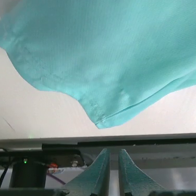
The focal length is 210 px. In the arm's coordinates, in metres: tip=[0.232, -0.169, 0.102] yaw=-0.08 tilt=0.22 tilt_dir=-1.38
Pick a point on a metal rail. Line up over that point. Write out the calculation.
Metal rail: pixel (182, 150)
Going straight down, the gripper lands at: (109, 79)
Gap right in the picture: about 0.132 m
Gap up in the picture: about -0.222 m
Picture right, in the arm's axes = (cos(yaw), sin(yaw)) = (cos(-0.08), sin(-0.08)) = (0.997, -0.080)
Picture up, in the arm's axes = (-sin(yaw), cos(yaw)) = (0.080, 0.997)
Move = gap right * picture right + gap up * picture up = 0.132 * (0.997, -0.080) + (-0.222) * (0.080, 0.997) = (0.114, -0.232) m
Target = tip + move = (0.232, -0.169) + (0.114, -0.232) = (0.346, -0.401) m
Length of the move = sqrt(0.114^2 + (-0.232)^2) = 0.258 m
Lined up to begin with (within 0.02 m)? 0.258 >= 0.02, so no
